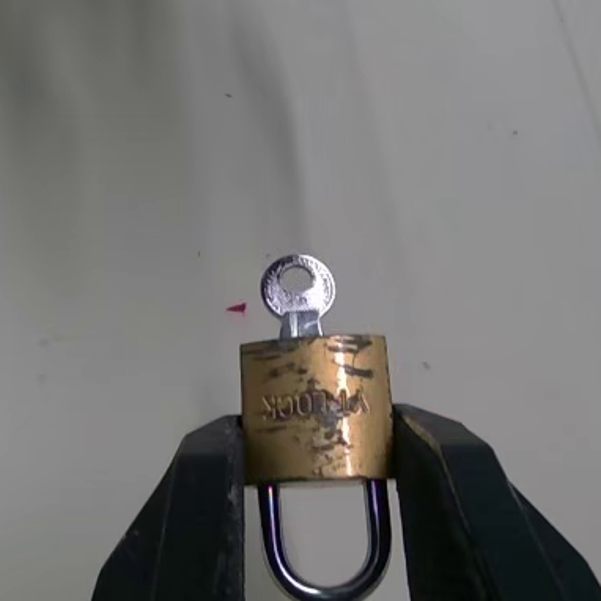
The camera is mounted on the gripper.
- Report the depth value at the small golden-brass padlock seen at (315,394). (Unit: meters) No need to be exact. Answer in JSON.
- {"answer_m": 0.09}
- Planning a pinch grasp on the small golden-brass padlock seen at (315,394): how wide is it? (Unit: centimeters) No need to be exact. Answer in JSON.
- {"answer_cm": 2}
